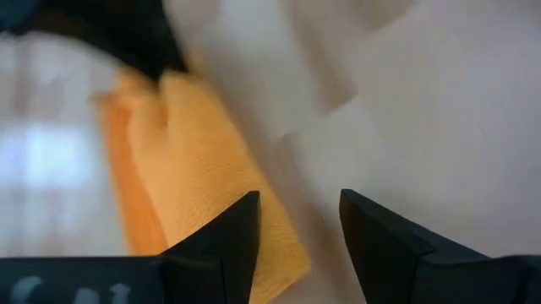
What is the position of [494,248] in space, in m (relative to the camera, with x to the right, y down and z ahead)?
(0.078, 0.033, 0.095)

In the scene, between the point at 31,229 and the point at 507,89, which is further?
the point at 31,229

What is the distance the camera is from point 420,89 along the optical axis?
4.62 inches

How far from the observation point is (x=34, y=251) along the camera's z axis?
210 millimetres

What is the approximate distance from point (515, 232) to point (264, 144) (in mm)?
107

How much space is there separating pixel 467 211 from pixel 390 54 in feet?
0.25

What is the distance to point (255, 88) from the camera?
156 millimetres

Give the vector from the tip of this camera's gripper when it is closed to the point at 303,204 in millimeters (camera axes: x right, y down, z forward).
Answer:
(4, 4, 18)

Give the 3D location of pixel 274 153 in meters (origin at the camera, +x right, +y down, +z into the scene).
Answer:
(0.001, -0.001, 0.141)

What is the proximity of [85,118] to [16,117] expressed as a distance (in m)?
0.12

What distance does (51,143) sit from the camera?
0.24 meters

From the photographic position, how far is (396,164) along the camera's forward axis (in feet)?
0.38

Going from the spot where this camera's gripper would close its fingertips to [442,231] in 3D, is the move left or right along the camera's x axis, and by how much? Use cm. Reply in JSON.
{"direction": "right", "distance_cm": 5.4}

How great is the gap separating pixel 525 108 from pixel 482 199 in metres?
0.04

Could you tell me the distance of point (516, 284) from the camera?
36mm

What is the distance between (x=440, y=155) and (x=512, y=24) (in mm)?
60

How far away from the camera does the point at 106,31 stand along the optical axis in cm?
13.3

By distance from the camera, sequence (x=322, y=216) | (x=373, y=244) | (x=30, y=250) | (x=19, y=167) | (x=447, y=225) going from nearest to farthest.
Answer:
(x=373, y=244)
(x=447, y=225)
(x=322, y=216)
(x=30, y=250)
(x=19, y=167)

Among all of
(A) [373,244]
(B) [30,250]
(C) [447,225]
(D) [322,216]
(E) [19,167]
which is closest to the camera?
(A) [373,244]

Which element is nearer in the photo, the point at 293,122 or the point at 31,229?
the point at 293,122

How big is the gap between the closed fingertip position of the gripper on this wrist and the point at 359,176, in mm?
31

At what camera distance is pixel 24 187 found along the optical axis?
0.782 feet

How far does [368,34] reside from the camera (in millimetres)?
134

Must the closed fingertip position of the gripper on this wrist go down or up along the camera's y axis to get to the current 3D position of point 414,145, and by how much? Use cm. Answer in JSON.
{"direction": "up", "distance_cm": 2.3}

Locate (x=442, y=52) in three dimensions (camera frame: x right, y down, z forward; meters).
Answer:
(0.073, -0.044, 0.117)

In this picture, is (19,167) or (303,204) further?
(19,167)

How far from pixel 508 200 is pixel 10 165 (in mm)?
371
